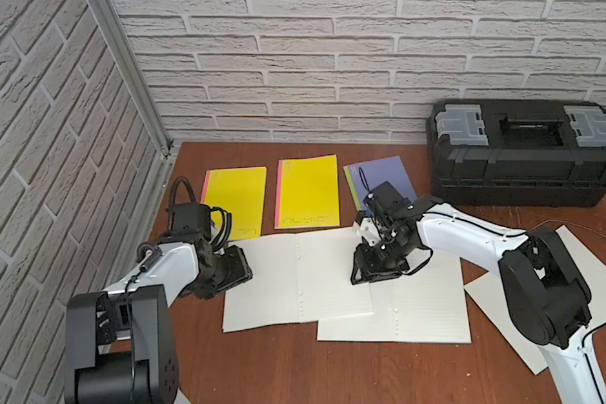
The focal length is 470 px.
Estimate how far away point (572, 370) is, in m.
0.605
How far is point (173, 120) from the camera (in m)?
1.214
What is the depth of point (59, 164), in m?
0.844
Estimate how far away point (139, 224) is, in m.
1.122
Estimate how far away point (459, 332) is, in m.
0.908
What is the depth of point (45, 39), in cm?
80.3
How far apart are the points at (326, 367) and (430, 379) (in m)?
0.194
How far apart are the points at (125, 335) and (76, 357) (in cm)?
5.2
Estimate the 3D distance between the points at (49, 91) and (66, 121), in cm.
6.7
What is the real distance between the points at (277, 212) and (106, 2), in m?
0.556
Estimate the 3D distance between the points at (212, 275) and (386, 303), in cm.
34.7
